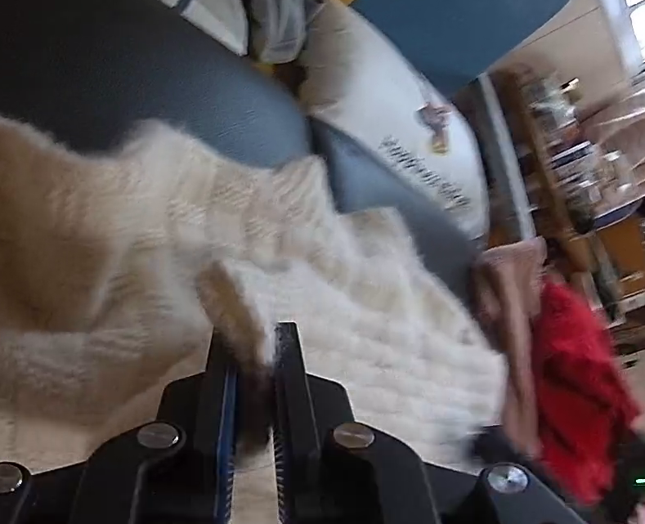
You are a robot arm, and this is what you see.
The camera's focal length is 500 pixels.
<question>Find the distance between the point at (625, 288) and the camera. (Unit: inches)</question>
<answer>82.0 in</answer>
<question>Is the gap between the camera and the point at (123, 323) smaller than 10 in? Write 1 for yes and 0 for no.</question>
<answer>1</answer>
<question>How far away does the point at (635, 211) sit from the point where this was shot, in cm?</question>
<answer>211.6 cm</answer>
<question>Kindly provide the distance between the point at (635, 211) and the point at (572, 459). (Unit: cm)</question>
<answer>204.7 cm</answer>
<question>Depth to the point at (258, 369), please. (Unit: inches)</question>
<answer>4.2 in</answer>
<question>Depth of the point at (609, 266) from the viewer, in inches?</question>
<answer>75.4 in</answer>
